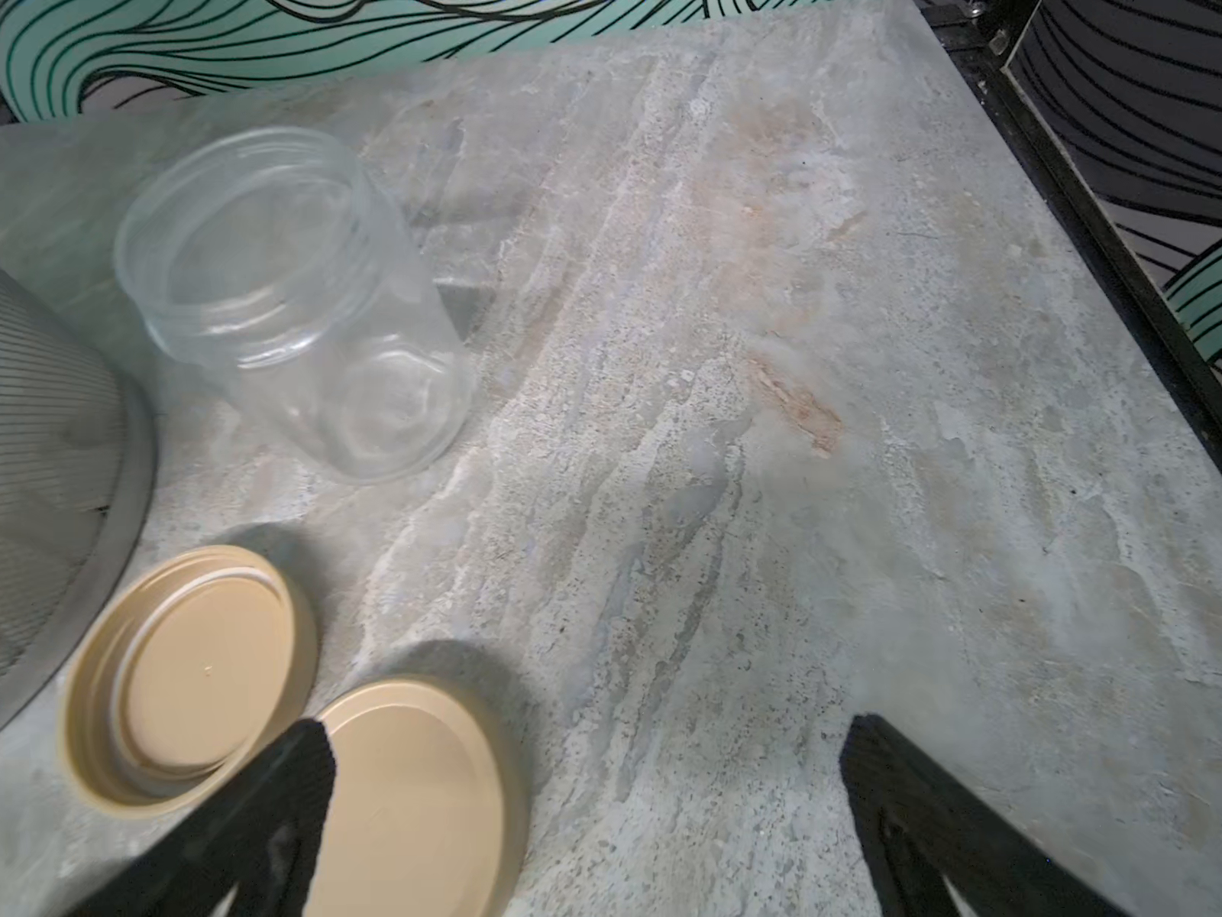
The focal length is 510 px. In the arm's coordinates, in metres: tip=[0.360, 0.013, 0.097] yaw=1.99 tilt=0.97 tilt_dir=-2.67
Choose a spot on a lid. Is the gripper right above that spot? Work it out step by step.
Lid: at (426, 813)
Going straight down, the gripper lands at: (599, 752)
Gap right in the picture: about -0.057 m
Gap up in the picture: about -0.017 m
Picture right, in the arm's axes = (cos(yaw), sin(yaw)) = (cos(1.99), sin(1.99)) = (-0.407, 0.913)
Picture up, in the arm's axes = (-sin(yaw), cos(yaw)) = (-0.913, -0.407)
Move = gap right * picture right + gap up * picture up = -0.057 * (-0.407, 0.913) + (-0.017) * (-0.913, -0.407) = (0.039, -0.045) m
New position = tip + move = (0.360, 0.013) + (0.039, -0.045) = (0.399, -0.032) m
Distance to move = sqrt(0.039^2 + (-0.045)^2) = 0.060 m
Lined up (within 0.02 m)? 0.060 >= 0.02, so no
